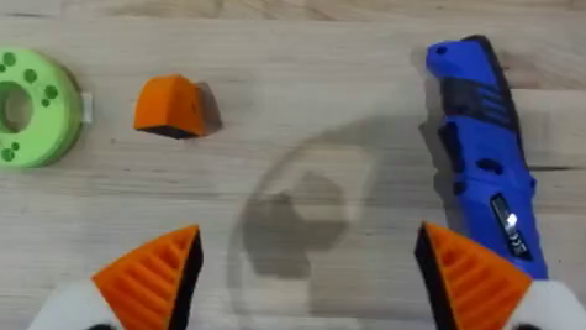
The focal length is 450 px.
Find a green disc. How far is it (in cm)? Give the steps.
Pixel: (8, 72)
Opposite edges: (17, 48), (17, 166)
Apparent size = 166 - 48 = 118 px
Physical size ≈ 8.5 cm
Depth = focal length * physical size / apparent size = 450 * 8.5 / 118 = 32.4 cm
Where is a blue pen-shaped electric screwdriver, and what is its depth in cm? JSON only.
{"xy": [479, 134], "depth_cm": 30.2}
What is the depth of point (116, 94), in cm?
34.7
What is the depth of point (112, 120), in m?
0.349
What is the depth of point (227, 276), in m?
0.357
